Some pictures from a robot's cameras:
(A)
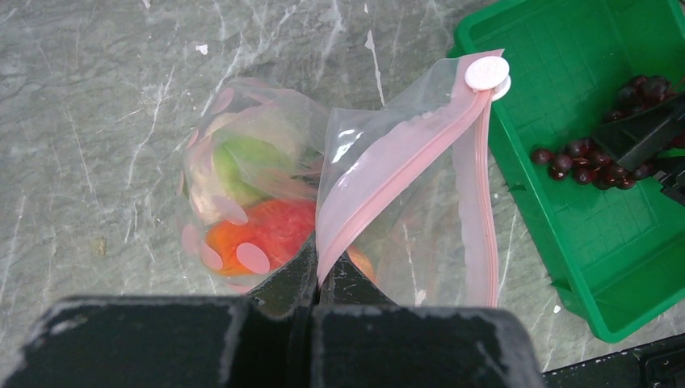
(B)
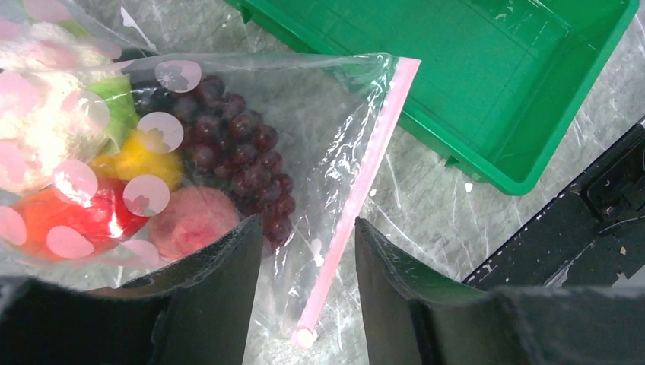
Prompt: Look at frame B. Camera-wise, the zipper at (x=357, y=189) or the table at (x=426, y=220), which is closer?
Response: zipper

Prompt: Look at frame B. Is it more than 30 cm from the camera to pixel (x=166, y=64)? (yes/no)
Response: no

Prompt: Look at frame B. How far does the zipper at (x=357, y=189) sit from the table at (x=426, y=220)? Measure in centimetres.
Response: 12.4

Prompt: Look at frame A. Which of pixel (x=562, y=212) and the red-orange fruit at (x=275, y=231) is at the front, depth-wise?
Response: red-orange fruit at (x=275, y=231)

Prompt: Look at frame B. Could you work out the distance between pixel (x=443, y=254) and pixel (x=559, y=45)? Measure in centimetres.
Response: 27.6

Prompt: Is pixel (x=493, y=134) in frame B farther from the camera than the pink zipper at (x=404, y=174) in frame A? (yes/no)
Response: yes

